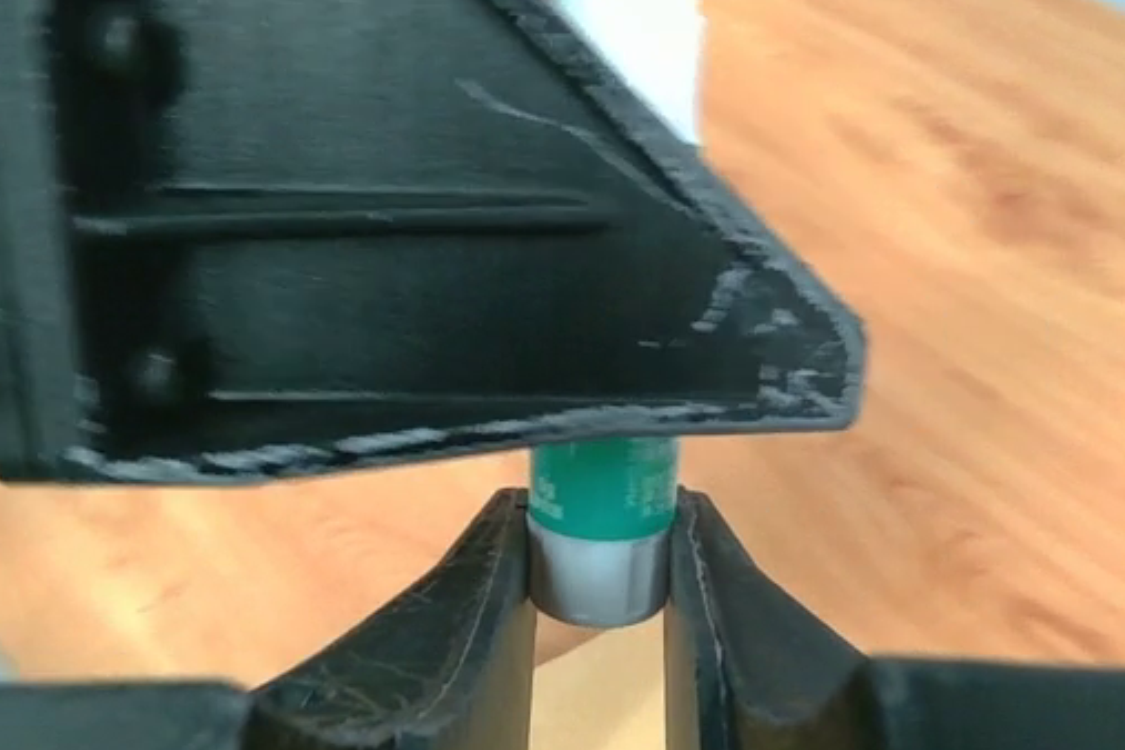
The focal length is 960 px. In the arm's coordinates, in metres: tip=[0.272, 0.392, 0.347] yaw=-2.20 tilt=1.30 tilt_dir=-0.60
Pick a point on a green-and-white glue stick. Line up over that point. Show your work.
Green-and-white glue stick: at (602, 493)
Where the gripper would land: (558, 515)
Gap right in the picture ≈ 0.010 m
Gap up in the picture ≈ -0.005 m, ignoring height (the point only appears above the landing spot because of the viewpoint)
Picture right, in the arm's axes = (cos(yaw), sin(yaw)) = (cos(-2.20), sin(-2.20)) = (-0.589, -0.808)
Picture up, in the arm's axes = (-sin(yaw), cos(yaw)) = (0.808, -0.589)
Move = gap right * picture right + gap up * picture up = 0.010 * (-0.589, -0.808) + (-0.005) * (0.808, -0.589) = (-0.010, -0.005) m
Goal = tip + move = (0.272, 0.392) + (-0.010, -0.005) = (0.262, 0.387) m
Distance to move = sqrt((-0.010)^2 + (-0.005)^2) = 0.011 m
Already lined up (within 0.02 m)? 0.011 < 0.02, so yes
